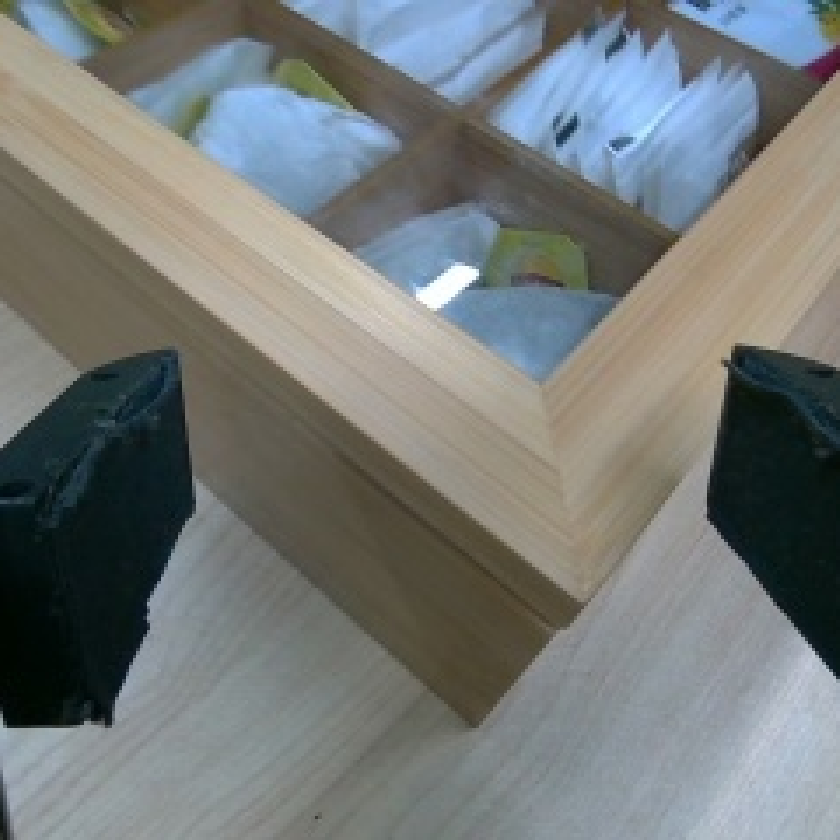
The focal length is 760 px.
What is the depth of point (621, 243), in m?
0.157
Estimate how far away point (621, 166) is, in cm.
16.7
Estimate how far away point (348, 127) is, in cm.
17.1
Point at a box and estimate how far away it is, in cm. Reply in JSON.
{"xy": [449, 484], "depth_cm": 10.8}
